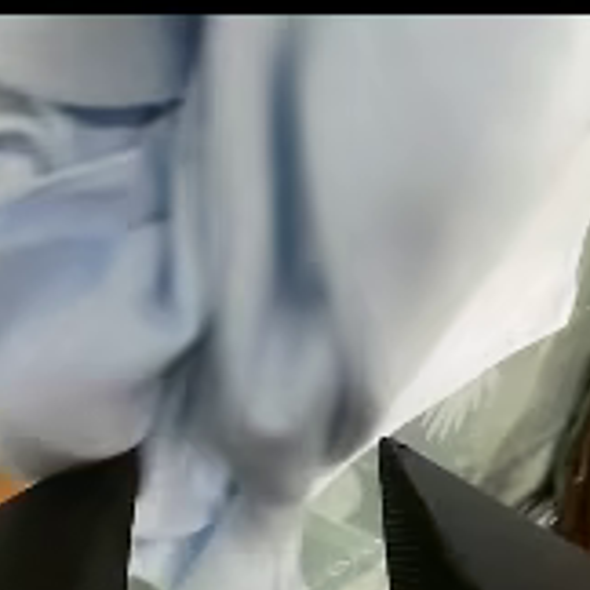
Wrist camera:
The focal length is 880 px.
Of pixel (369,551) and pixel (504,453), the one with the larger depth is pixel (504,453).
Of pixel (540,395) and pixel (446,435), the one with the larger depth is pixel (540,395).
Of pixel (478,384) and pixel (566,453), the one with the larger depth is pixel (566,453).
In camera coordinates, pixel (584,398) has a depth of 74.5 centimetres.
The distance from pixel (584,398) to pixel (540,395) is 15.1 centimetres.
